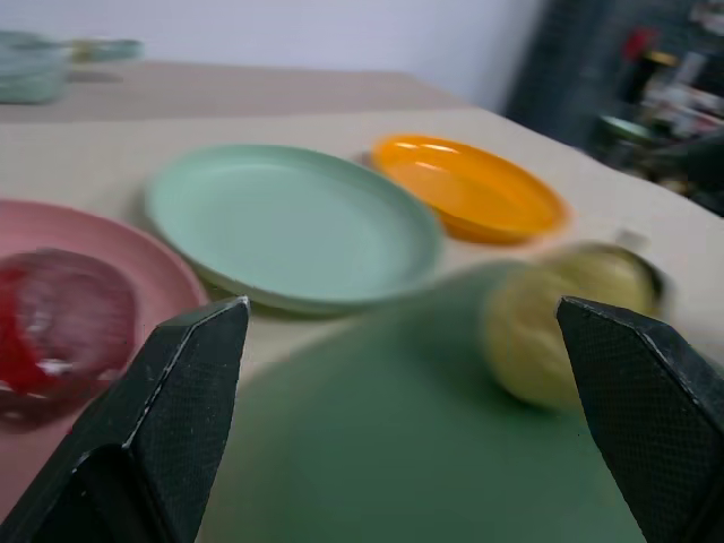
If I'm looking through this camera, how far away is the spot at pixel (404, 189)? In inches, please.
It's about 14.3 inches away.
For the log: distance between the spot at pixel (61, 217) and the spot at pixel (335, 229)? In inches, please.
That's roughly 6.7 inches.
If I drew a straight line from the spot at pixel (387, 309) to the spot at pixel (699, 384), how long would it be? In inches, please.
About 8.2 inches apart.
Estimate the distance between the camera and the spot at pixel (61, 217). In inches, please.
9.5 inches from the camera.
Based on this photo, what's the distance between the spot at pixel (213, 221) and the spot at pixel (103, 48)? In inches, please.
I get 12.1 inches.
